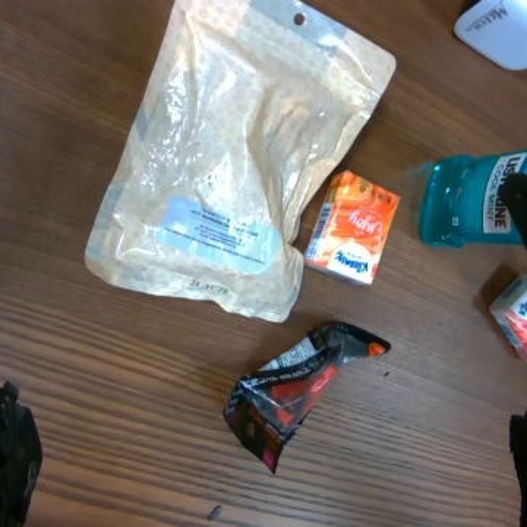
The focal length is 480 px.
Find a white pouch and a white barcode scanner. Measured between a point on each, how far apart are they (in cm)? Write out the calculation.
White pouch: pixel (268, 81), depth ≈ 31.9 cm
White barcode scanner: pixel (518, 31), depth ≈ 38.8 cm
Offset in the image plane ≈ 21.6 cm
Depth offset = 38.8 - 31.9 = 6.9 cm
Total distance = √(offset in the image plane² + depth offset²) = √(21.6² + 6.9²) = 22.7 cm
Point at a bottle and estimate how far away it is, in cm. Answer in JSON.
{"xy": [466, 214], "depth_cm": 35.7}
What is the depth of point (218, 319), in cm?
34.7
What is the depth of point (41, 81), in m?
0.296
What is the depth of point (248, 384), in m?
0.335
